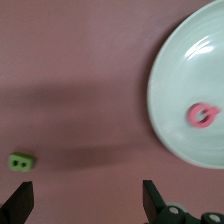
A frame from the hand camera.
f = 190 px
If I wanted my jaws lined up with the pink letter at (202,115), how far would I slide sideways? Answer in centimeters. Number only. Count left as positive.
-14.4

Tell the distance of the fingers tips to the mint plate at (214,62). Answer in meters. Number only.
0.204

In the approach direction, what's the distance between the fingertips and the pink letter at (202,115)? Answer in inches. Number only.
3.1

